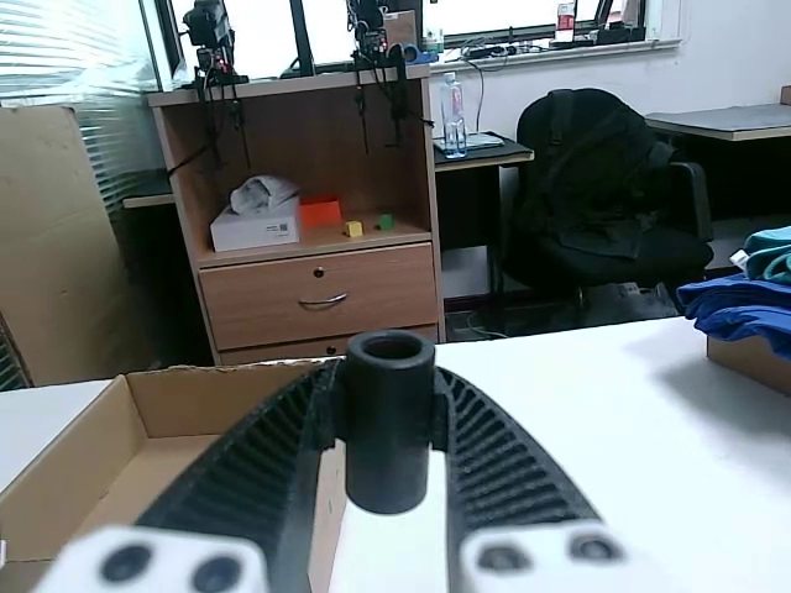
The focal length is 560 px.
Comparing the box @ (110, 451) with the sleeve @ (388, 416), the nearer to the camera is the sleeve.
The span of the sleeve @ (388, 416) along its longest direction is 42 millimeters.
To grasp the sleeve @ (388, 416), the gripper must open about 20 millimeters.
